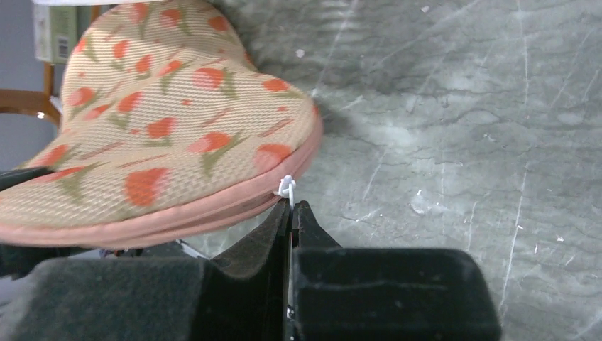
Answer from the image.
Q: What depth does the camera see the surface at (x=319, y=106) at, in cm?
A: 24.3 cm
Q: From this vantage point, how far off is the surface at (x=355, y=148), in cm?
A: 22.9 cm
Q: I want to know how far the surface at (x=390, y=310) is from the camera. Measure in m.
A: 0.030 m
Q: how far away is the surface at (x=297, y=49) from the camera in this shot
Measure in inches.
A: 9.8 in
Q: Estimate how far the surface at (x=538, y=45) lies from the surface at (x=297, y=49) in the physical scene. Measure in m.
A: 0.160 m
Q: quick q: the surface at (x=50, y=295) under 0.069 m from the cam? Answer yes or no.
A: Yes
